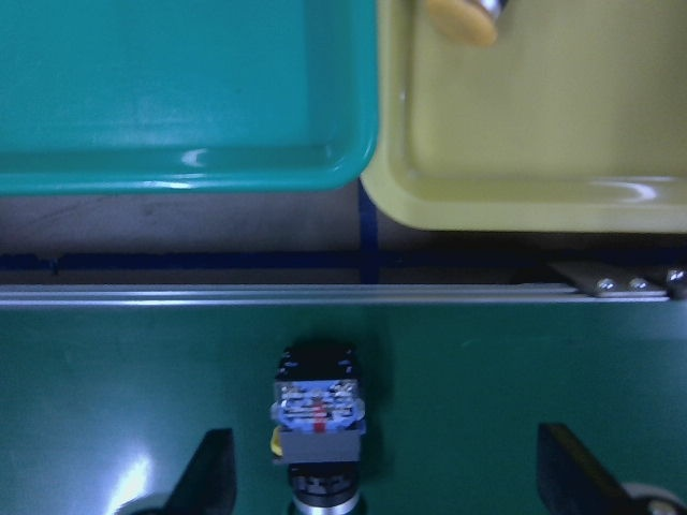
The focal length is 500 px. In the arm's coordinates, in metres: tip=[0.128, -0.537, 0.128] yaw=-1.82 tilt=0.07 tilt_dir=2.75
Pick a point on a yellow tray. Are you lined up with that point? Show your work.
Yellow tray: pixel (552, 129)
Spot straight below the gripper: (373, 362)
Gap right in the picture: about 0.098 m
Gap up in the picture: about 0.102 m
Picture right, in the arm's axes = (cos(yaw), sin(yaw)) = (cos(-1.82), sin(-1.82)) = (-0.247, -0.969)
Picture up, in the arm's axes = (-sin(yaw), cos(yaw)) = (0.969, -0.247)
Move = gap right * picture right + gap up * picture up = 0.098 * (-0.247, -0.969) + 0.102 * (0.969, -0.247) = (0.075, -0.120) m
New position = tip + move = (0.128, -0.537) + (0.075, -0.120) = (0.203, -0.657) m
Distance to move = sqrt(0.075^2 + (-0.120)^2) = 0.142 m
Lined up (within 0.02 m)? 0.142 >= 0.02, so no
